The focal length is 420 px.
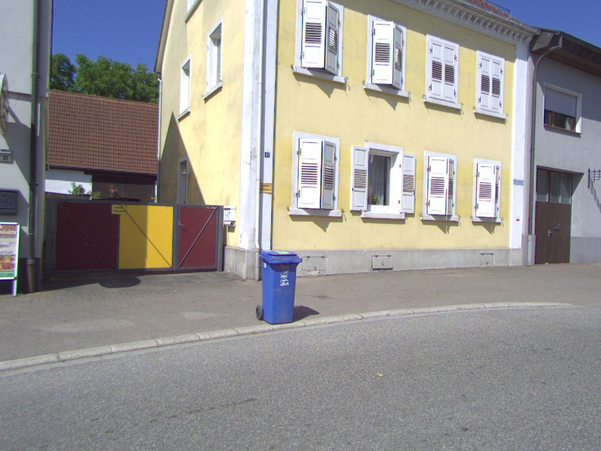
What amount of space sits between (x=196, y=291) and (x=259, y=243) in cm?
214

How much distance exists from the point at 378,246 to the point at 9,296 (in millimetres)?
7931

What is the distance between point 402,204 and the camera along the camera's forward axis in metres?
11.2

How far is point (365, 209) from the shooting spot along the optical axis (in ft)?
34.8

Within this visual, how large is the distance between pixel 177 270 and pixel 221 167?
262 centimetres

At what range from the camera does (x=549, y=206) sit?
50.1 ft

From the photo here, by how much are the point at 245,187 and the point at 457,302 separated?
469 centimetres

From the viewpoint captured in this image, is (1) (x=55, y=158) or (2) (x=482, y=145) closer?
(2) (x=482, y=145)

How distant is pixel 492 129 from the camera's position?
43.1 feet

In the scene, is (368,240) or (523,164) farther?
(523,164)

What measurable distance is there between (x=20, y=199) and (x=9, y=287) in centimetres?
138

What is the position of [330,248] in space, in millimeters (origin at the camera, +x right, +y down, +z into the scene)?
(711, 517, 10048)

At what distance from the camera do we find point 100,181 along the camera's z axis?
2616 cm

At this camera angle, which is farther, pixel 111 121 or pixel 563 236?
pixel 111 121

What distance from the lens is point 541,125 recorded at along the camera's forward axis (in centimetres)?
1421

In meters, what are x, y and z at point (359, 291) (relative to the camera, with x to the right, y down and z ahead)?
(1.13, 1.21, 8.00)

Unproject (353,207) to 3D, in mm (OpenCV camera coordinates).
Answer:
(1286, -434, 10340)

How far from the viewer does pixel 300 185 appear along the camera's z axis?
9.55 meters

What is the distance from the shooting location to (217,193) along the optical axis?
10454mm

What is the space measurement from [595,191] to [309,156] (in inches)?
498

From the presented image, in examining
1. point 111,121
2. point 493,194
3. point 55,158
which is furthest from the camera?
point 111,121

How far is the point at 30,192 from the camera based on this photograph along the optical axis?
679 centimetres

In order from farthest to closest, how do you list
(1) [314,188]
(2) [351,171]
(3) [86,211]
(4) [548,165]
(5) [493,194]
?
(4) [548,165], (5) [493,194], (2) [351,171], (1) [314,188], (3) [86,211]
